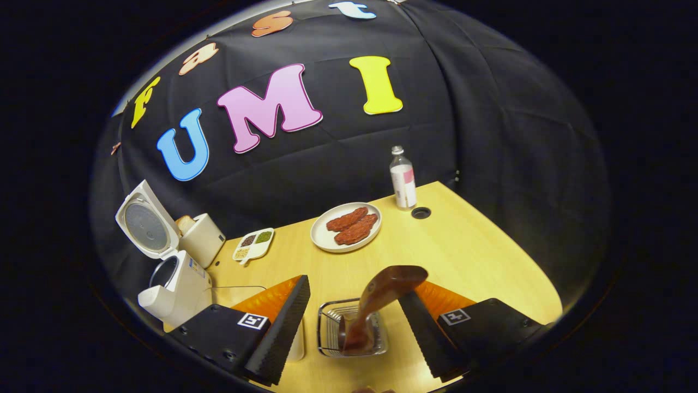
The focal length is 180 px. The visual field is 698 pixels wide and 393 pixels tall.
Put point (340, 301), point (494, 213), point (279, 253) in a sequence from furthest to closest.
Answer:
point (494, 213) > point (279, 253) > point (340, 301)

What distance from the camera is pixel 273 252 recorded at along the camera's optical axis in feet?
1.564

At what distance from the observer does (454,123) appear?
2.069 ft

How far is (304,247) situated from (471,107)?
864mm

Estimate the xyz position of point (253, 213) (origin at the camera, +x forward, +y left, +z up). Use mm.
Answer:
(670, 416, -60)

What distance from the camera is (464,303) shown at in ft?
0.235

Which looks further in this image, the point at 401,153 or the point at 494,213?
the point at 494,213

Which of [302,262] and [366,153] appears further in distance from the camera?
[366,153]

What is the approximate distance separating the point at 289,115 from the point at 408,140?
46.8 centimetres

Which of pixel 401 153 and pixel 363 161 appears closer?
pixel 401 153

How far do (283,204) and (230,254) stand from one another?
319mm

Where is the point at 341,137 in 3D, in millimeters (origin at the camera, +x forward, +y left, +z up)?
(597, 33, 258)

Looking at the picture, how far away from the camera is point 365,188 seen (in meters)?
0.707

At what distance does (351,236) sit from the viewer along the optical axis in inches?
16.84

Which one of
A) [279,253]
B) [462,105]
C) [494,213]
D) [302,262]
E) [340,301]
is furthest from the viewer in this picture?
[494,213]

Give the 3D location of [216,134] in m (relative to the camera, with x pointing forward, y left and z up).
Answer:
(0.488, 0.521, 0.293)

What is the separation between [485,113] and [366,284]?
778mm

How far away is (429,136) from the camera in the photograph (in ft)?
2.118

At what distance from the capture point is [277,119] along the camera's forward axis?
20.62 inches

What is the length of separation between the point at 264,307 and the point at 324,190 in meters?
0.615

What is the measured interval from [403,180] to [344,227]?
214 mm

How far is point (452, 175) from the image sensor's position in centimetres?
75.7

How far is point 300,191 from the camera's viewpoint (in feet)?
2.182
